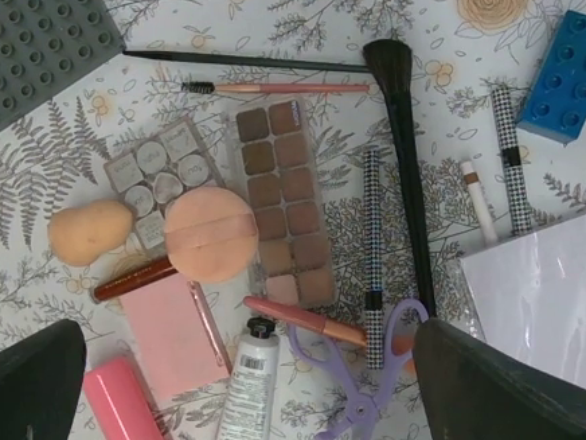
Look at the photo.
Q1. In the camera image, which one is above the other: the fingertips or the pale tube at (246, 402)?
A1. the fingertips

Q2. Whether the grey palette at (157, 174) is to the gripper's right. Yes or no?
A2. no

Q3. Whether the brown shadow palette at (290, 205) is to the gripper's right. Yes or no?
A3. yes

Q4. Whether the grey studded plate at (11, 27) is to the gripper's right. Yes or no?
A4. no

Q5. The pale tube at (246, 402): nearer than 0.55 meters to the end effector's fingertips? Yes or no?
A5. yes

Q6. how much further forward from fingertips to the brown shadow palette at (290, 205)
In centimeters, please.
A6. 17.5

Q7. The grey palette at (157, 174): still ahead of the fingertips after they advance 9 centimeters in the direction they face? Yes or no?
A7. yes

